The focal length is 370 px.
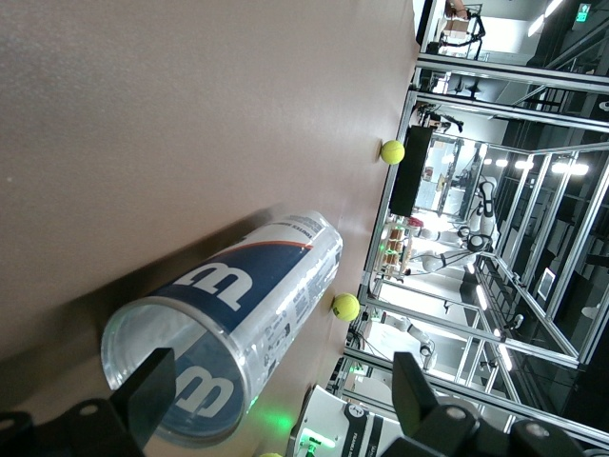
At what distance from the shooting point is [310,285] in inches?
9.60

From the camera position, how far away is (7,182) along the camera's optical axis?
114 mm

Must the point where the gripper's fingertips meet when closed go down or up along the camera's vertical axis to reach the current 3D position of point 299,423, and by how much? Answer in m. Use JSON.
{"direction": "down", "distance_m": 0.371}

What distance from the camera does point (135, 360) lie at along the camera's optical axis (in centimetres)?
18.3

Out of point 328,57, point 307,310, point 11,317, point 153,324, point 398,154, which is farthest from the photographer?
point 398,154

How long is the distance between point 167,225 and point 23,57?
3.97 inches

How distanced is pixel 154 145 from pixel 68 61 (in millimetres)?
53

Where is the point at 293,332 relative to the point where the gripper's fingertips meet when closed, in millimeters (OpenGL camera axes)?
(2, 3, -55)

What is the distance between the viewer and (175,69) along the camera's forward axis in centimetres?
17.2

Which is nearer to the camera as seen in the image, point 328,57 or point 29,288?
point 29,288

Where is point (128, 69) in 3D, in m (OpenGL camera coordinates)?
(-0.072, 0.066, -0.147)

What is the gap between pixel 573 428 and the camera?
4.470 feet

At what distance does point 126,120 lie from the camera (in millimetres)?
152

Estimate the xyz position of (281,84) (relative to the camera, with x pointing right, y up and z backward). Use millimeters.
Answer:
(-21, 117, -291)

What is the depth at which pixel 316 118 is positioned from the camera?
402 mm

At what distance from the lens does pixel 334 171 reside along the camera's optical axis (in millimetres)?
554

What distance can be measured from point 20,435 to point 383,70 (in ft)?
2.56

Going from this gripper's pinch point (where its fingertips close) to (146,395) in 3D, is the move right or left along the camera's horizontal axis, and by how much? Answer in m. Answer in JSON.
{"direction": "left", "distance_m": 0.044}

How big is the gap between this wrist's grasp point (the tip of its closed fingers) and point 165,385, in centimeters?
5.0

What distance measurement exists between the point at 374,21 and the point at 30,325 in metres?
0.58

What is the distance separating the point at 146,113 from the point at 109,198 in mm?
41

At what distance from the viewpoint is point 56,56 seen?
0.12m

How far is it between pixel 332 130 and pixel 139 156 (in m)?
0.35

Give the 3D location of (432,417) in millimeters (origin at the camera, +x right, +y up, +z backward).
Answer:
(36, -53, -104)

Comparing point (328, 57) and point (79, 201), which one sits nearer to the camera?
point (79, 201)

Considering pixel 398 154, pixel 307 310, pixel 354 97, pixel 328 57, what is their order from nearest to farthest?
1. pixel 307 310
2. pixel 328 57
3. pixel 354 97
4. pixel 398 154

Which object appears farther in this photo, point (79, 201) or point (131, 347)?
point (131, 347)
